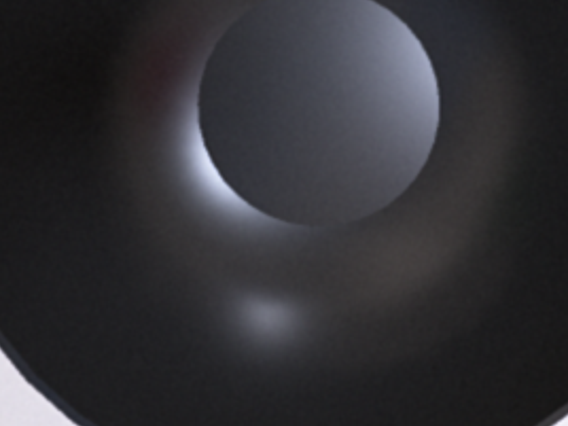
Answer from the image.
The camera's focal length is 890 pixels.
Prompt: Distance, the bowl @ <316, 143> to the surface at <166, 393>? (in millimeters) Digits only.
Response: 85

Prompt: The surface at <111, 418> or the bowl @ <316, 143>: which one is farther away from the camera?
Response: bowl @ <316, 143>

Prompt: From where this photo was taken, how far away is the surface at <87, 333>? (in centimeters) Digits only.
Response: 24.1

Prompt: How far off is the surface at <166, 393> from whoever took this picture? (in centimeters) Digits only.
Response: 24.5

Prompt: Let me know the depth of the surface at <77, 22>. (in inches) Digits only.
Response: 9.3

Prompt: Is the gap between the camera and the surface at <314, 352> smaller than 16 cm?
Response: no

